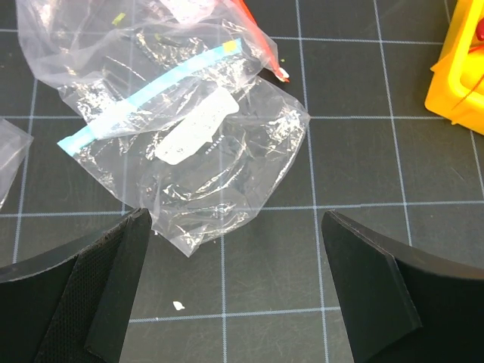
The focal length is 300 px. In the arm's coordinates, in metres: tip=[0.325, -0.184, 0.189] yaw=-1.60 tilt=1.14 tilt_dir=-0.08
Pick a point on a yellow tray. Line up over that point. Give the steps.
Yellow tray: at (457, 71)
Spot straight below the gripper: (221, 241)
Offset right in the image ≈ 0.246 m
Offset up in the image ≈ 0.173 m
Image right, in the arm's axes = (cos(yaw), sin(yaw)) = (cos(-1.60), sin(-1.60)) = (-0.029, -1.000)
Image up, in the arm's axes = (-sin(yaw), cos(yaw)) = (1.000, -0.029)
Move = offset right × image right + offset up × image up = 0.246 × (-0.029, -1.000) + 0.173 × (1.000, -0.029) = (0.166, -0.251) m
Target = tip + move = (0.325, -0.184) + (0.166, -0.251) = (0.491, -0.435) m
Length of the move = √(0.166² + (-0.251)²) = 0.301 m
Lined up before the move (within 0.02 m)? 0.301 ≥ 0.02, so no
